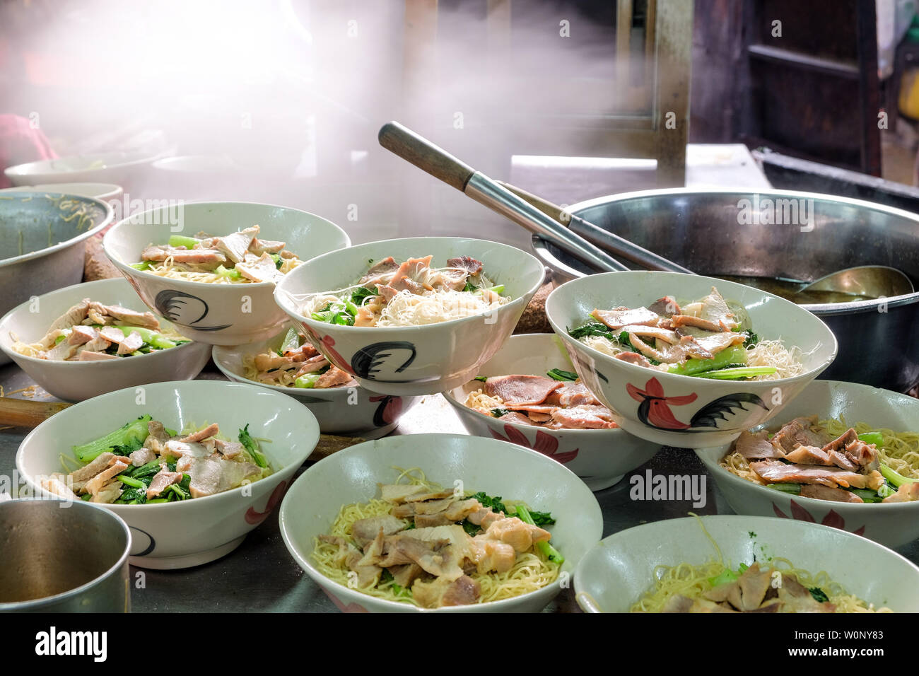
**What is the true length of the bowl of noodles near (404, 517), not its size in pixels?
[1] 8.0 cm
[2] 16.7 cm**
2

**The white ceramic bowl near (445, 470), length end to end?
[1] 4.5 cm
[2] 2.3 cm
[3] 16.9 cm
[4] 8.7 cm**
3

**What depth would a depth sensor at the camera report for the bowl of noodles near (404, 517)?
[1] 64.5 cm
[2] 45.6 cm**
1

